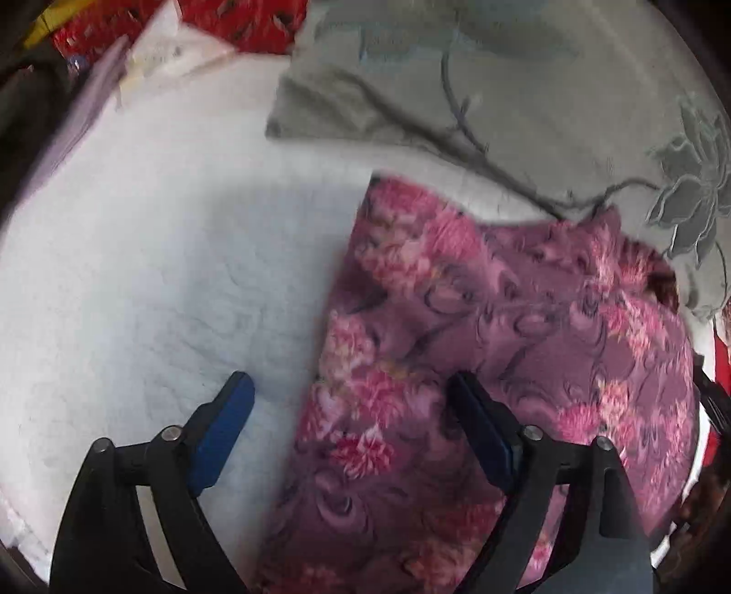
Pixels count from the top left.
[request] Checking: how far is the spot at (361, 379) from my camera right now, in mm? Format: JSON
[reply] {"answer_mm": 95}
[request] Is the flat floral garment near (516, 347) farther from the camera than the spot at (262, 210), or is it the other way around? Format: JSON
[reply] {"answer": "spot at (262, 210)"}
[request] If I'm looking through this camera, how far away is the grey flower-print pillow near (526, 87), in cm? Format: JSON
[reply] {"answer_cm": 10.4}
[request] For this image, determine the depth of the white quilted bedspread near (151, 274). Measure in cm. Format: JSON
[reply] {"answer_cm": 11.4}
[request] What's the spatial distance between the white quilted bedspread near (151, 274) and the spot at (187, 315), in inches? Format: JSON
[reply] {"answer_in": 1.3}
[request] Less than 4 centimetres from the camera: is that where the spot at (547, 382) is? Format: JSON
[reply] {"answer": false}
